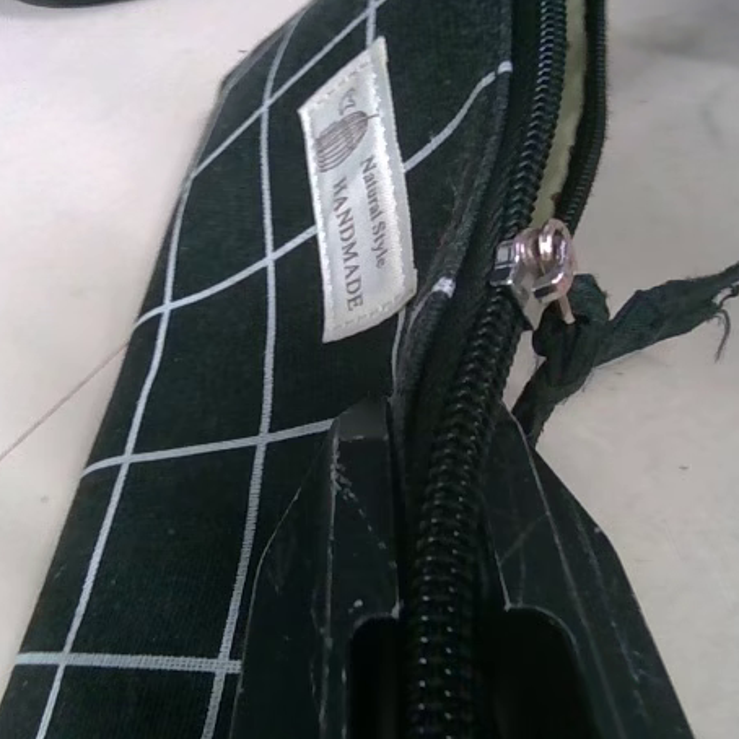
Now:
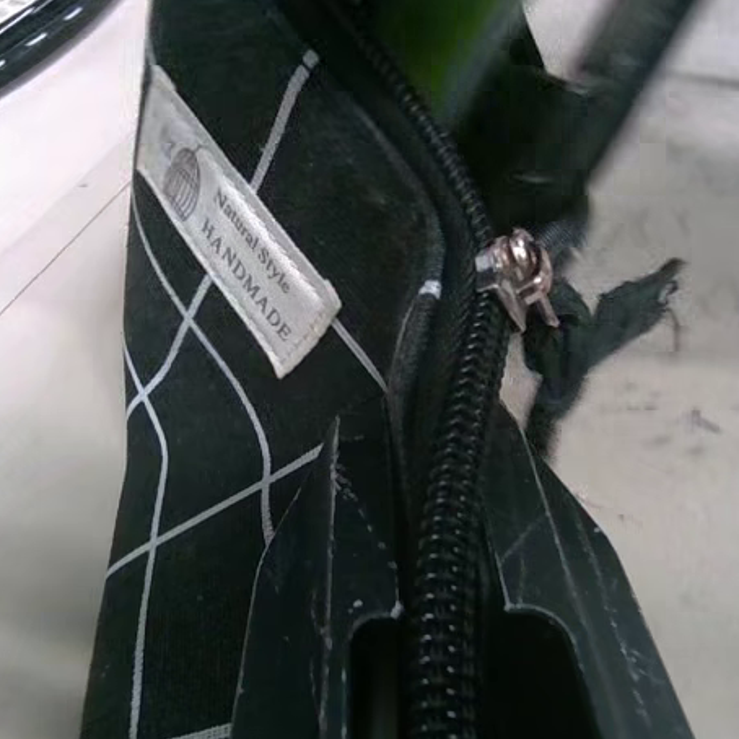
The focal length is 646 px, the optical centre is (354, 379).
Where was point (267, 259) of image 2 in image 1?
moved
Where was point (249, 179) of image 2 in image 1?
moved
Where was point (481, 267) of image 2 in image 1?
moved
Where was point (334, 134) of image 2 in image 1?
moved
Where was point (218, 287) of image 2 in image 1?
moved
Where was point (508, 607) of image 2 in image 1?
on the gripper
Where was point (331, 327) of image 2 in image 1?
moved
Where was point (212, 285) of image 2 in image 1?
moved
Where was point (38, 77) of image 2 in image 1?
out of view
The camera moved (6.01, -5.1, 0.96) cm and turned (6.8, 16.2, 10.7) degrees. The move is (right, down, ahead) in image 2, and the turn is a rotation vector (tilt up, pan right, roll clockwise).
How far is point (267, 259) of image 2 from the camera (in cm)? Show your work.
Same point in image 1: it moved, so can't triangulate
Estimated depth ≈ 11.3 cm
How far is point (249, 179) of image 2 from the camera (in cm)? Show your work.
Same point in image 1: it moved, so can't triangulate
Estimated depth ≈ 11.5 cm
